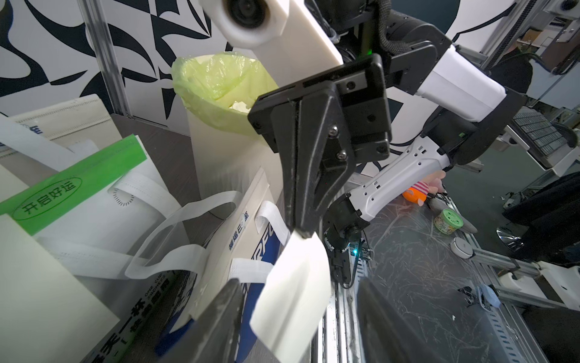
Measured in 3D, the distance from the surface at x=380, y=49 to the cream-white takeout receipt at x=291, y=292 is 22 cm.
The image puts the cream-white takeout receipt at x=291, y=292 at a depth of 10 cm.
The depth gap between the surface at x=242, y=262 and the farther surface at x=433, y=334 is 21 cm.
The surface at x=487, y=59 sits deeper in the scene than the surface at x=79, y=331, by 31 cm.
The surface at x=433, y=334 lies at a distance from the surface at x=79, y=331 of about 61 cm.
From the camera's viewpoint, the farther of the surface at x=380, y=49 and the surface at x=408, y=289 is the surface at x=408, y=289.
